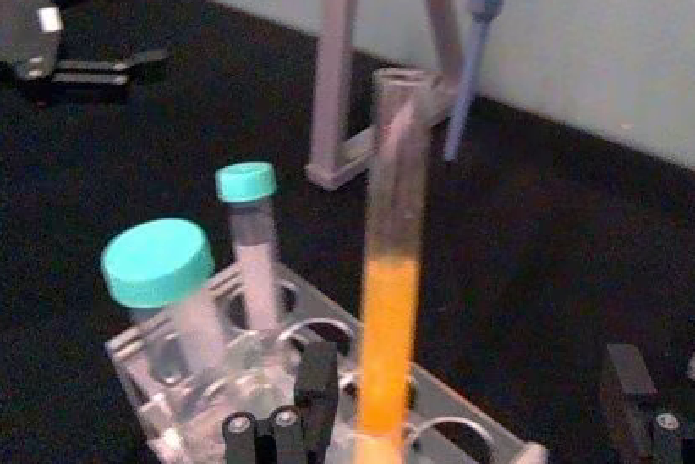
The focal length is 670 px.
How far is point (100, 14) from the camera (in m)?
0.761
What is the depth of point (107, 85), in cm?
37.1
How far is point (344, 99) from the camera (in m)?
0.449
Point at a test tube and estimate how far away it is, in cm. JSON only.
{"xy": [401, 92], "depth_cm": 20.1}
